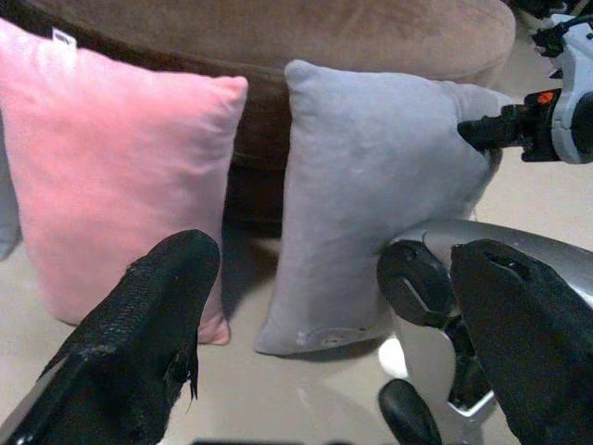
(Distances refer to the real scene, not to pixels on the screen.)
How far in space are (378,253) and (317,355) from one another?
27.2 cm

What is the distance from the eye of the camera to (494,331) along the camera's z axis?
8.4 centimetres

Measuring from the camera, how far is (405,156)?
1.194 ft

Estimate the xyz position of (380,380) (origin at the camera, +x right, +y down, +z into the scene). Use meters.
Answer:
(0.126, 0.255, 0.609)

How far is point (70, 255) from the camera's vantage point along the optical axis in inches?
17.36

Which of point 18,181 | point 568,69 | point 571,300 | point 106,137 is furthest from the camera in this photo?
point 18,181

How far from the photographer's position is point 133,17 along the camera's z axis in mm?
389

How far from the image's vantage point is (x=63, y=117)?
1.175ft

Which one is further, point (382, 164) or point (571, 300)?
point (382, 164)

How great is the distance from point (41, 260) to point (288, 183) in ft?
1.059

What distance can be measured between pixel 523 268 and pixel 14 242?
74.5 centimetres

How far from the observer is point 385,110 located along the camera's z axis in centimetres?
35.2

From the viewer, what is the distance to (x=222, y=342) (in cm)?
59.2

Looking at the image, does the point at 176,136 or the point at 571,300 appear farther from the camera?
the point at 176,136

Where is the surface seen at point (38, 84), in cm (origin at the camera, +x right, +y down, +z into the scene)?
(-25.5, -13.3, 36.3)

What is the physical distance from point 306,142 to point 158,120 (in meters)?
0.142

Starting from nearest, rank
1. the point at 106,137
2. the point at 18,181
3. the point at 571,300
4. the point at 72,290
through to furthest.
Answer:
the point at 571,300
the point at 106,137
the point at 18,181
the point at 72,290

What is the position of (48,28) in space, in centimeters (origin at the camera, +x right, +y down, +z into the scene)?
(-28.0, -21.4, 41.5)

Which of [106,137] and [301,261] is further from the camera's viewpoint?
[301,261]

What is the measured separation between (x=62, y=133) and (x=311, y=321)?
1.158 feet

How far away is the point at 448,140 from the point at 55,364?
1.246 feet

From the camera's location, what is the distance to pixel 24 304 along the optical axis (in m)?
0.569

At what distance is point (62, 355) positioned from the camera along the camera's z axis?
59 millimetres
